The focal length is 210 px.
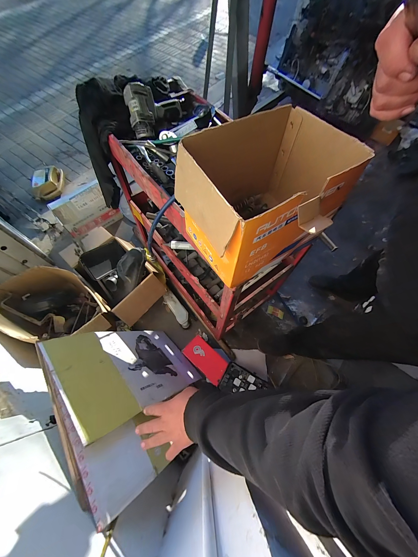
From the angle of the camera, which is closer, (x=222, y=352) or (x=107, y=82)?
(x=107, y=82)

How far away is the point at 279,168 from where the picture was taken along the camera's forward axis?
0.49 meters

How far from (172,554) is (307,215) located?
0.80 meters

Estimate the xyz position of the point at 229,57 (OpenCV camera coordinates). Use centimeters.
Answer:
(10.3, -110.4, 106.2)

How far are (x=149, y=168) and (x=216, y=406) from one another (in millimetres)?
613

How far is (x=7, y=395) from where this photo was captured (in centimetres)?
58.5

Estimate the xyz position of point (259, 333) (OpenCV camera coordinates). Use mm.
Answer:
(284, 312, 1202)

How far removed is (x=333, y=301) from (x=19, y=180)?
2474 mm

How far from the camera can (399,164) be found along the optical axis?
1.69 meters

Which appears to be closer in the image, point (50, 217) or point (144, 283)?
point (144, 283)

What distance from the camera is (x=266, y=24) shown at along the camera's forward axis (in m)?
1.14

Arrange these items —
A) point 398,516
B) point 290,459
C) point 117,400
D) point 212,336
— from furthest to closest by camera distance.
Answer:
point 212,336, point 117,400, point 290,459, point 398,516

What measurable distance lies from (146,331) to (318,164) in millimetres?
958

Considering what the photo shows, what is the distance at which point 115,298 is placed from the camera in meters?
1.18

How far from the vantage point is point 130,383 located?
0.70 metres

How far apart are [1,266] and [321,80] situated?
8.060 feet

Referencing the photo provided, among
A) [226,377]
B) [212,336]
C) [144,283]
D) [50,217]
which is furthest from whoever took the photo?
[50,217]

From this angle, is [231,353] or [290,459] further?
[231,353]

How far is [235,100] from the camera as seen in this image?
135.5 cm

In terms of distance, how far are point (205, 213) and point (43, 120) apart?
259.7 centimetres

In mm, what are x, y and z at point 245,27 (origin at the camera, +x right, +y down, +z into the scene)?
(176, -1219, 1034)

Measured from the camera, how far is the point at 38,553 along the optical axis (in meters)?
0.35

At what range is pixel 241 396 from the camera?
1.163 ft
